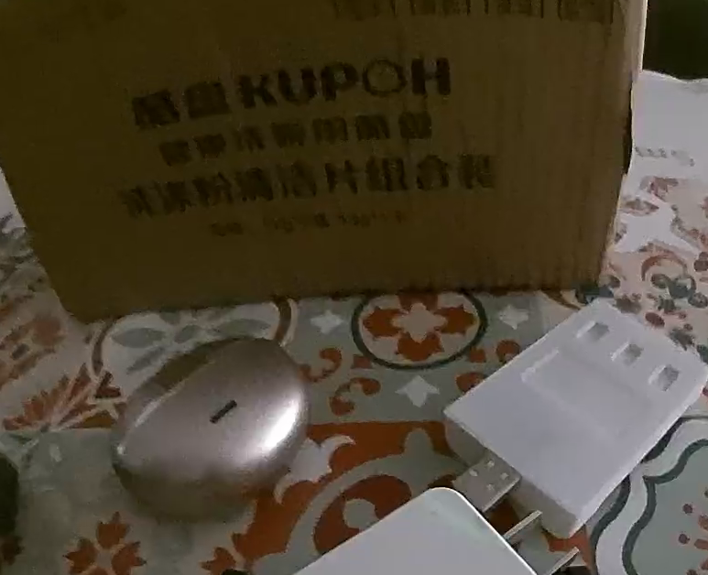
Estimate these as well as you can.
Distance between the surface at column 321, row 320 and the surface at column 442, row 12 please
(in centimetres) Format: JSON
Answer:
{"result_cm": 12.0}
i need the depth for the surface at column 208, row 445
(in centimetres) Format: JSON
Answer:
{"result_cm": 14.0}
If I'm looking through this camera, how far away is the surface at column 204, row 413, in centimetres? Format: JSON
Answer:
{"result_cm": 14.5}
Who's closer to the camera, the surface at column 170, row 235 or the surface at column 193, row 42? Format: JSON
Answer:
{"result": "surface at column 193, row 42"}
Please give distance of the surface at column 265, row 201 from the surface at column 170, row 235. (in centimetres) Format: JSON
Answer:
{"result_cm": 4.0}
How far away does the surface at column 265, row 201 sit from the point where this was shot, in centimetres? Format: JSON
Answer:
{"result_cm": 19.9}
